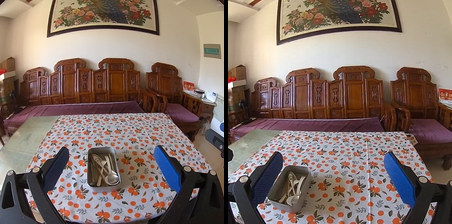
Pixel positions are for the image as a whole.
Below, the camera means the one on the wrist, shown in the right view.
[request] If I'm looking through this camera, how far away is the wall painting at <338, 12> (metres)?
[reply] 1.311 metres
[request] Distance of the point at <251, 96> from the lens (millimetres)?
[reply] 1803 millimetres
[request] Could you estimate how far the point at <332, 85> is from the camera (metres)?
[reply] 1.566 metres
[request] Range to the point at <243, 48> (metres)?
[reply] 1.654 metres
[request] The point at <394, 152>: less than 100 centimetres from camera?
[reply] Yes
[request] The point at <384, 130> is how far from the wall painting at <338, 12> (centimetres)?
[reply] 161.3 centimetres
